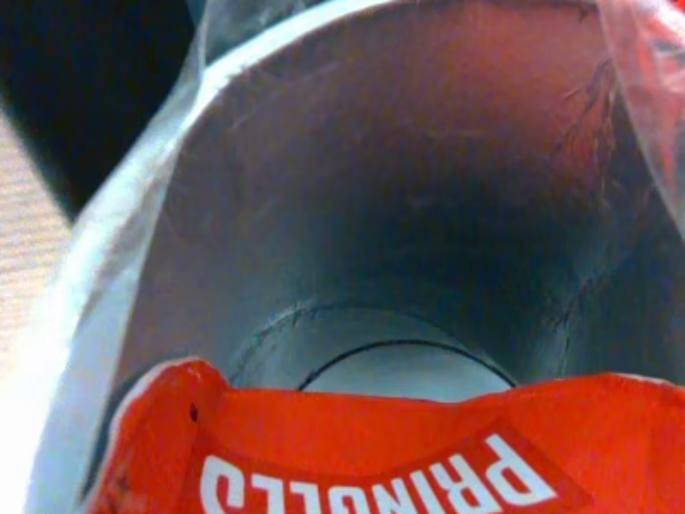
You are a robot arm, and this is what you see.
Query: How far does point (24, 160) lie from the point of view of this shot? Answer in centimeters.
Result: 16.0 cm
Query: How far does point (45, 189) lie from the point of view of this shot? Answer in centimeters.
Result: 16.7 cm
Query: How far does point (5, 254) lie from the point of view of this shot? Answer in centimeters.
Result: 18.3 cm
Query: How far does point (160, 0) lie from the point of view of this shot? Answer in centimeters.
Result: 13.2 cm
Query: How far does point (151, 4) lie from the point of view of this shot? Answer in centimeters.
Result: 13.2 cm
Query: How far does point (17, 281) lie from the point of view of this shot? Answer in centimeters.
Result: 19.0 cm
